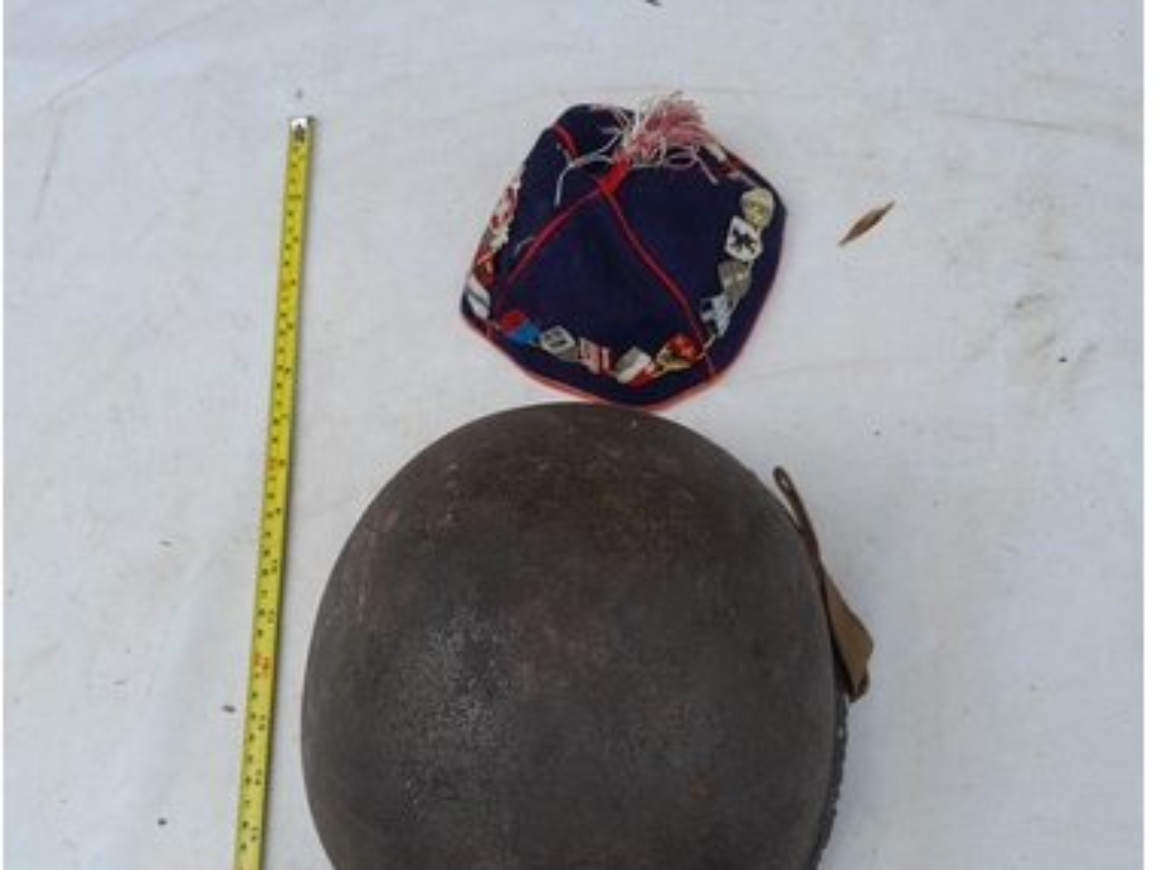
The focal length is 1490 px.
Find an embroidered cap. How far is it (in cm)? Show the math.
Position in the image: (628, 254)
Edges: (506, 354), (740, 159)
Apparent span = √((740 - 506)² + (354 - 159)²) = 305 px
Physical span ≈ 15.5 cm
Distance from the camera = focal length × physical span / apparent span = 1490 × 15.5 / 305 = 75.7 cm
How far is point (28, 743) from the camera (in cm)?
79.2
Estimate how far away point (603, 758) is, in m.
0.542
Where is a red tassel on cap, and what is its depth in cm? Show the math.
Position in the image: (667, 135)
Edges: (619, 144), (710, 132)
Apparent span = √((710 - 619)² + (144 - 132)²) = 92 px
Physical span ≈ 4.7 cm
Distance from the camera = focal length × physical span / apparent span = 1490 × 4.7 / 92 = 76.1 cm
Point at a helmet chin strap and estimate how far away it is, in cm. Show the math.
Position in the image: (831, 597)
Edges: (780, 466), (865, 692)
Apparent span = √((865 - 780)² + (692 - 466)²) = 241 px
Physical span ≈ 11.2 cm
Distance from the camera = focal length × physical span / apparent span = 1490 × 11.2 / 241 = 69.2 cm
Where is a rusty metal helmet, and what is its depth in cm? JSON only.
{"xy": [576, 722], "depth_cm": 54.0}
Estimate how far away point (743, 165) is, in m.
0.779
